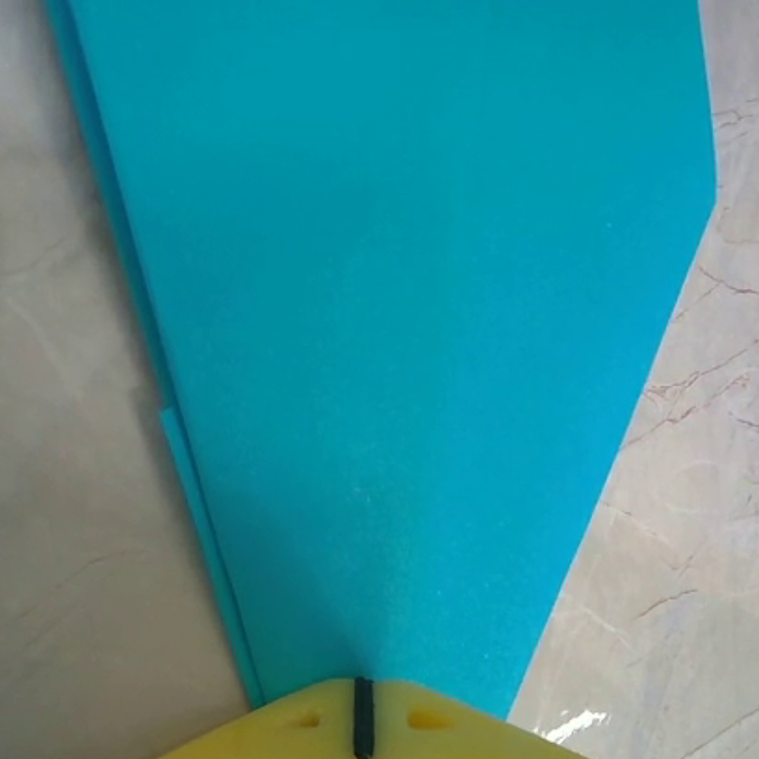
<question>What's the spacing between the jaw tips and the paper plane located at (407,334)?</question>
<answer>1.9 inches.</answer>
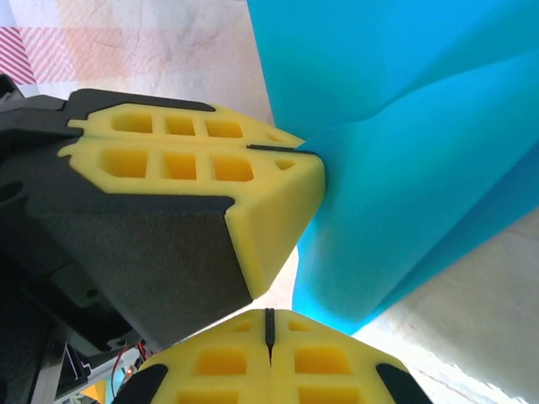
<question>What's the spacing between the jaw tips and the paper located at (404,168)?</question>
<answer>2.2 inches.</answer>
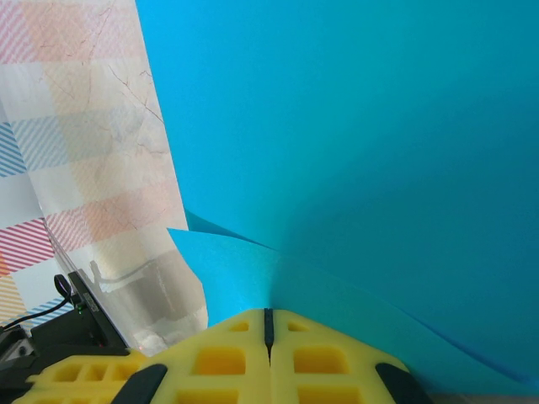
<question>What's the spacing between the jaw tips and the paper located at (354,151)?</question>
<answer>2.3 inches.</answer>
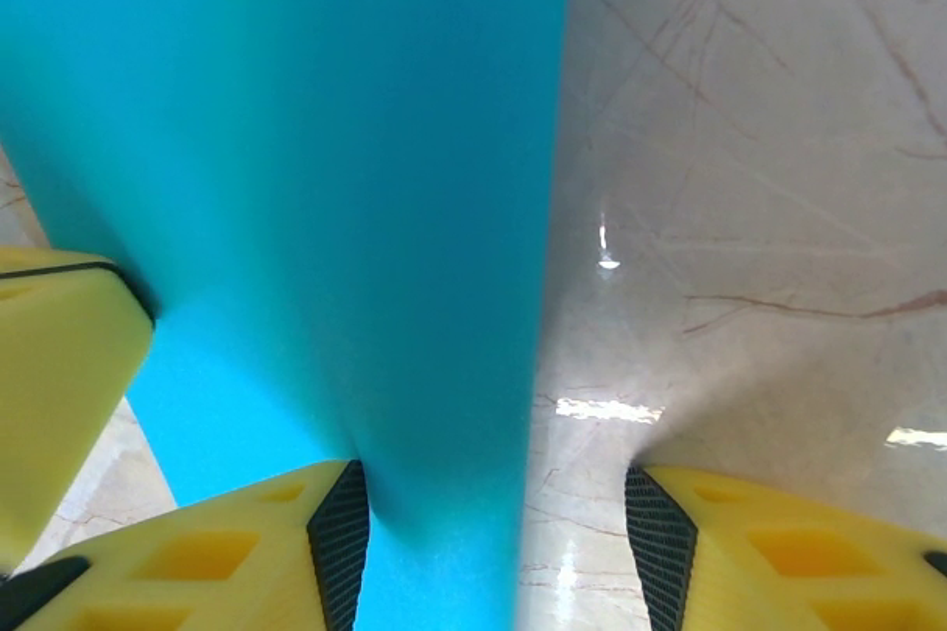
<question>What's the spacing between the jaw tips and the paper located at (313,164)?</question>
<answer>2.2 inches.</answer>
